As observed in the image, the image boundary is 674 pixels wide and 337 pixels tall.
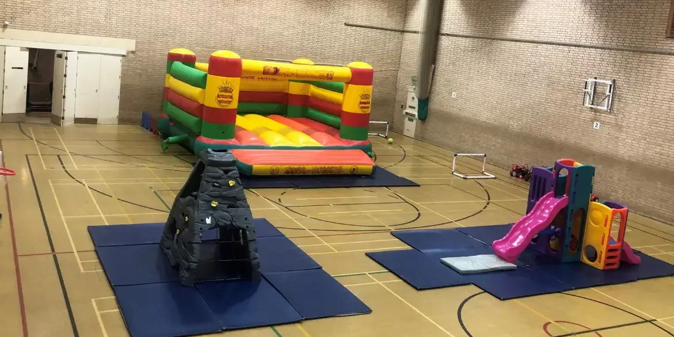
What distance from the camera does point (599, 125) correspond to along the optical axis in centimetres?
1171

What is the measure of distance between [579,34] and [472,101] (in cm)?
319

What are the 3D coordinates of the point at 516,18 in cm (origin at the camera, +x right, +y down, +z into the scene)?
(380, -317, 1372)

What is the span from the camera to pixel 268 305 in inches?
232

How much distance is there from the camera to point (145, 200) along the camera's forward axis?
351 inches

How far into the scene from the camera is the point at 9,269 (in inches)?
241

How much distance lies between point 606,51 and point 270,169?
6.39m

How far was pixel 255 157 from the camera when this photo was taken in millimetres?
10677

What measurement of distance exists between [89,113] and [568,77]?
9971 millimetres

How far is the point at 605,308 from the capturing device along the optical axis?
669 centimetres

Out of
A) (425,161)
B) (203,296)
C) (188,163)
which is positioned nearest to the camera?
(203,296)

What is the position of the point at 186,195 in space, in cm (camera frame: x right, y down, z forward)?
(-162, 29, 695)

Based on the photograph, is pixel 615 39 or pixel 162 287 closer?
pixel 162 287

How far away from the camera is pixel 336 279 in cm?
674

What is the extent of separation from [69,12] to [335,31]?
637cm

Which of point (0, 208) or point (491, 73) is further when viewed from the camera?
point (491, 73)

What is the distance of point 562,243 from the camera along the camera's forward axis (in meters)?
7.95

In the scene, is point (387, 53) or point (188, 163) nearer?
point (188, 163)

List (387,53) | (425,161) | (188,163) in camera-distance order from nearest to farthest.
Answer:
(188,163), (425,161), (387,53)

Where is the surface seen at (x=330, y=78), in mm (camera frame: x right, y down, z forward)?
(-118, -1690, 12115)

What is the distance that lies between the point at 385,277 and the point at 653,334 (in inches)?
104

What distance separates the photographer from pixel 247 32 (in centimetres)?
1554

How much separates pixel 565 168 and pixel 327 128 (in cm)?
609
